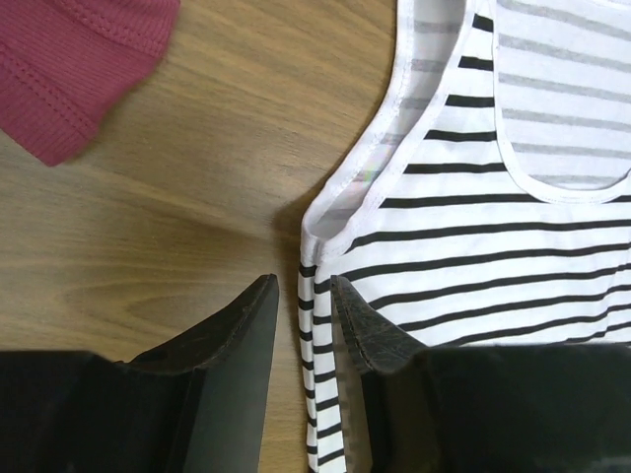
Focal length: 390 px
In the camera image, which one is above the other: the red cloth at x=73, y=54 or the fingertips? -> the red cloth at x=73, y=54
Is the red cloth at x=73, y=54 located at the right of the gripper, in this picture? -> nope
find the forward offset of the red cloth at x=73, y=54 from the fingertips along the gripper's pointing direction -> about 4.0 centimetres
